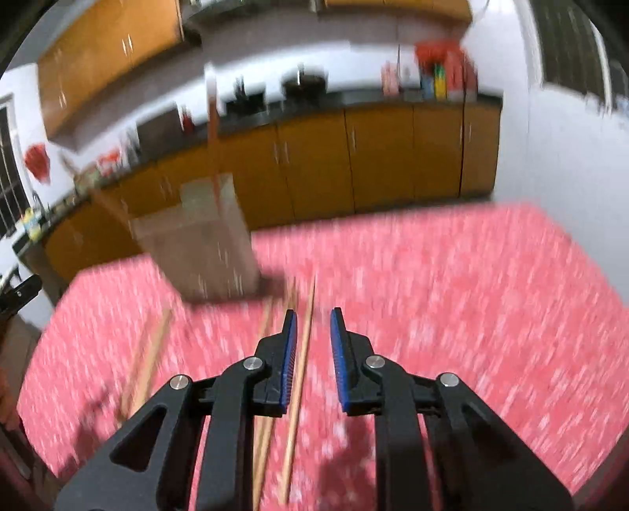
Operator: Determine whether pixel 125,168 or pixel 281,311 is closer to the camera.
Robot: pixel 281,311
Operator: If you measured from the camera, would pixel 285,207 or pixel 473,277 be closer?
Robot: pixel 473,277
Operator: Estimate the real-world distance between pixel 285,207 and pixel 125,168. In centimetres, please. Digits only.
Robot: 123.7
